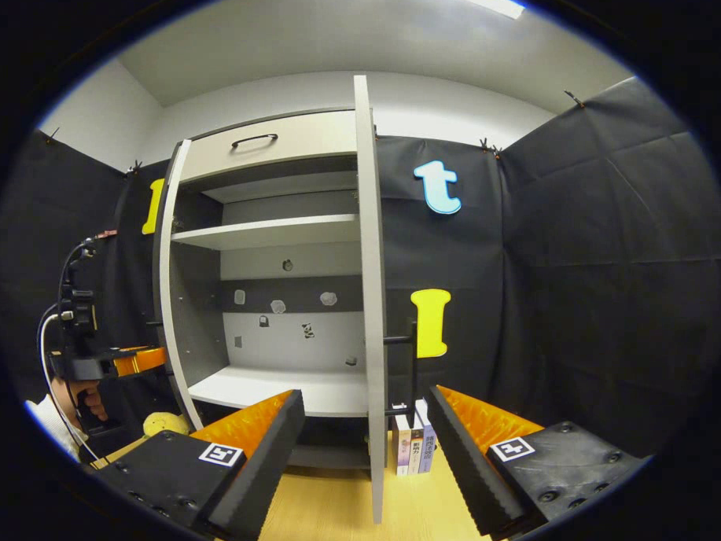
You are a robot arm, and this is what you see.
Need to know if the point at (533, 286) is further from the camera than the point at (194, 167). Reply YES or NO.
YES
the depth at the point at (527, 352) in centimetres? Spell it out.
Thirty centimetres
Tell me: the point at (321, 300) or the point at (431, 290), which is nearer the camera?
The point at (321, 300)
Given 16 centimetres, is the point at (293, 241) nearer the camera than that? Reply YES or NO.
NO
Along the viewing direction, how far away is the point at (546, 409) in centimetres? Spell it out.
Twenty-three centimetres
